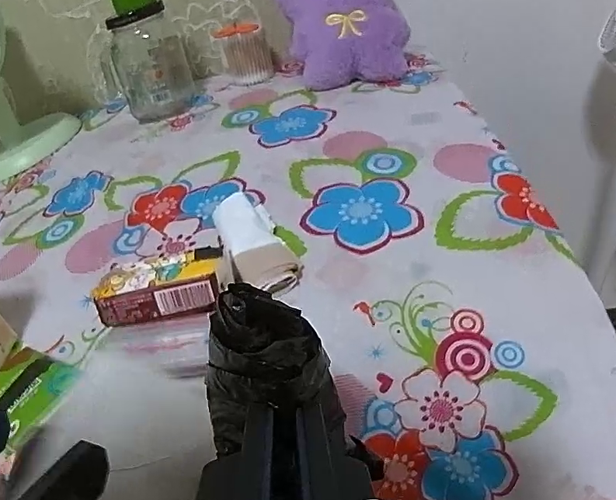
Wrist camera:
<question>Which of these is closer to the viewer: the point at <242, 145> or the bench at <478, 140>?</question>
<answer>The bench at <478, 140>.</answer>
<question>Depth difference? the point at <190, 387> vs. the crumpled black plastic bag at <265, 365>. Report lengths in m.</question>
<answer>Roughly 0.052 meters.</answer>
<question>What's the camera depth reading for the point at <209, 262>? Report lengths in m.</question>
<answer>Roughly 0.250 meters.</answer>
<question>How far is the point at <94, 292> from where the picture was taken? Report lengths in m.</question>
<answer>Roughly 0.244 meters.</answer>
